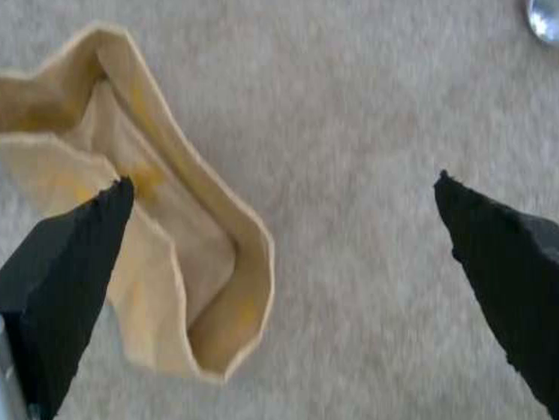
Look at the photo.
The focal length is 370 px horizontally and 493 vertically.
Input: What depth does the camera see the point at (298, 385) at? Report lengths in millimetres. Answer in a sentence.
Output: In camera coordinates, the point at (298, 385) has a depth of 302 mm.
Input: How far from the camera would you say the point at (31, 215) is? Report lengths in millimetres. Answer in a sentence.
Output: From the look of it, the point at (31, 215) is 262 mm from the camera.
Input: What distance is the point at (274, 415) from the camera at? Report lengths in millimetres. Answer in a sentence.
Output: The estimated depth of the point at (274, 415) from the camera is 299 mm.
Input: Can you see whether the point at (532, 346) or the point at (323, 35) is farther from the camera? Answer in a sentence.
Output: Between the point at (532, 346) and the point at (323, 35), the more distant from the lens is the point at (323, 35).
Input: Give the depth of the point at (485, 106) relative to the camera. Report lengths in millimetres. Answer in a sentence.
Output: Measured from the camera, the point at (485, 106) is 332 mm away.
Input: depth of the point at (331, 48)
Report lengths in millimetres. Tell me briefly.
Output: The point at (331, 48) is at a depth of 305 mm.
